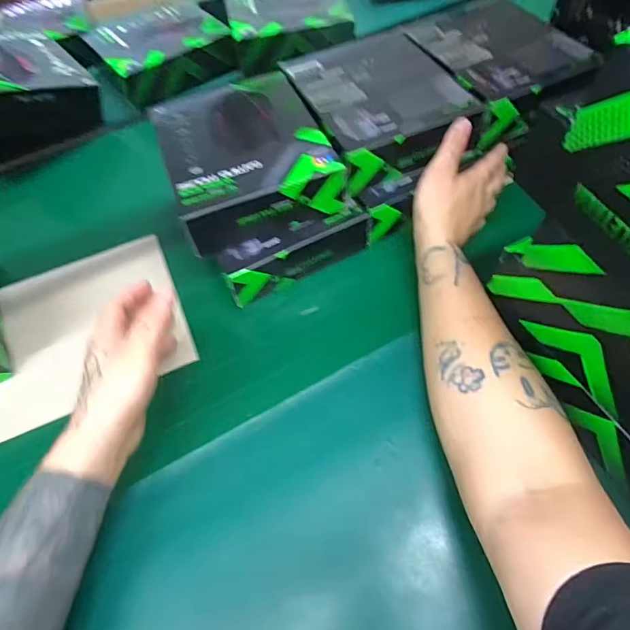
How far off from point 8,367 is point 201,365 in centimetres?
18.5

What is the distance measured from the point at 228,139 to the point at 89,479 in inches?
12.98

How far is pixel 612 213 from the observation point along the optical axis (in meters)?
0.225

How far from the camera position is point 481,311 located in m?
0.353

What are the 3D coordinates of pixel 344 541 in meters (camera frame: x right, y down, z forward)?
(0.024, 0.186, 0.349)

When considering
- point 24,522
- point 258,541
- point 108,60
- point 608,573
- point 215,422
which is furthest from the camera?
point 108,60

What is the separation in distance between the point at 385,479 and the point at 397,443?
3.2 centimetres

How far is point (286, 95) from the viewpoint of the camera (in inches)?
18.05

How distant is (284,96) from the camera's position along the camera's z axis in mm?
458

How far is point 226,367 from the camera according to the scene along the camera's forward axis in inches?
17.72

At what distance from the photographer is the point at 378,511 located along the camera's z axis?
35.5cm

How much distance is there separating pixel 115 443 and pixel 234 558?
0.430 ft

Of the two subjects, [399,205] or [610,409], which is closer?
[610,409]

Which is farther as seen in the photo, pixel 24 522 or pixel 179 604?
pixel 179 604

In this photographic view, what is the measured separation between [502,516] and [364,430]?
5.39 inches

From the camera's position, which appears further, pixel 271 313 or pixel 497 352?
pixel 271 313

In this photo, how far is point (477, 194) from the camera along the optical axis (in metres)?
0.424

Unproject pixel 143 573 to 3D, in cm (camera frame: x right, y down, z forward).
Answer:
(-12.6, 18.9, 31.2)

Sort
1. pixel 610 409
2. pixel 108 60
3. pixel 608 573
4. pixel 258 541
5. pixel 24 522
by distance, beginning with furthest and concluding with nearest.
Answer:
pixel 108 60 → pixel 258 541 → pixel 610 409 → pixel 24 522 → pixel 608 573

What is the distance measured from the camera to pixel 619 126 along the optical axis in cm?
19.3

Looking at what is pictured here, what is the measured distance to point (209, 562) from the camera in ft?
1.065

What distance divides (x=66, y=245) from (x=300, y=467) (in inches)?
18.94

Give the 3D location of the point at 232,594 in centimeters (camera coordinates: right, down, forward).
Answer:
(-6.2, 21.0, 32.0)
